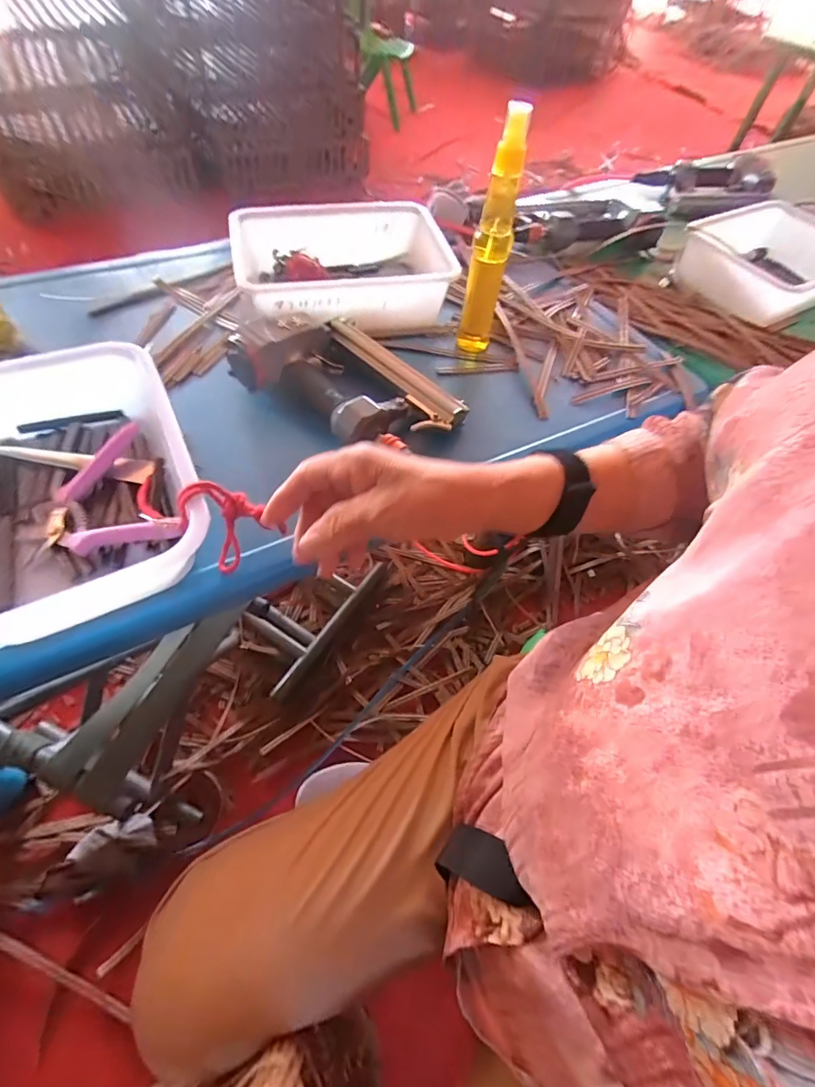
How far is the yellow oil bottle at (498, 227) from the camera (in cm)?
51.4
